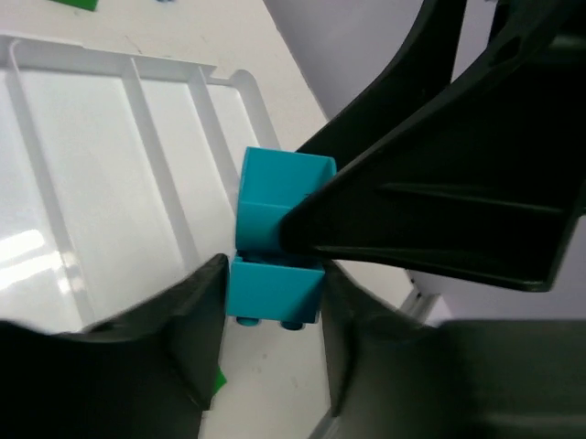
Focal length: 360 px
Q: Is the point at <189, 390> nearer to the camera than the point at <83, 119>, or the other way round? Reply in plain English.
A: That would be the point at <189, 390>.
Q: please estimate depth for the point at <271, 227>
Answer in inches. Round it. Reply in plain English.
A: Looks like 5 inches.
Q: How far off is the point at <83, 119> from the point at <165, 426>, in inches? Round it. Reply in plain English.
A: roughly 13 inches
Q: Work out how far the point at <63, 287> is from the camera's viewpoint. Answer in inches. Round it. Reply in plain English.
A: Its depth is about 11 inches.
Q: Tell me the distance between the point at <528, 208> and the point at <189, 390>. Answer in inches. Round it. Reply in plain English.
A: My estimate is 4 inches.
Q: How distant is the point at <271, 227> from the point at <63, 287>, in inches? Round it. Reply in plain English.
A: Around 10 inches.
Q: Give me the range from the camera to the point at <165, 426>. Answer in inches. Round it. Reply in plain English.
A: It's roughly 3 inches from the lens.
